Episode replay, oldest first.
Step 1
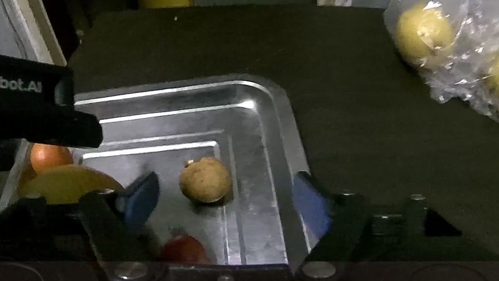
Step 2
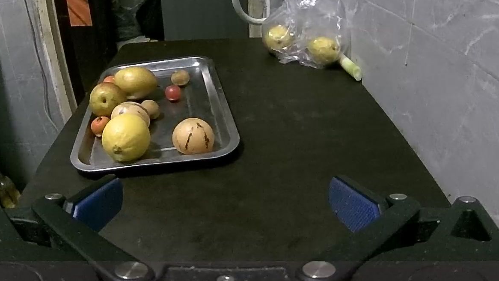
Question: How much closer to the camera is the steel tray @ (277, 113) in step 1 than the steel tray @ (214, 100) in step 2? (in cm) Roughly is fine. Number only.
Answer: 26

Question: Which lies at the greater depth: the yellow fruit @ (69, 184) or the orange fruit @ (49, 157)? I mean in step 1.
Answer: orange fruit

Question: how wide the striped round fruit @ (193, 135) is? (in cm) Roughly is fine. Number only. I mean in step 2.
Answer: 5

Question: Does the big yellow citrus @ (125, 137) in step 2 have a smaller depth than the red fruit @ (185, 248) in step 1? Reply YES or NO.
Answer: NO

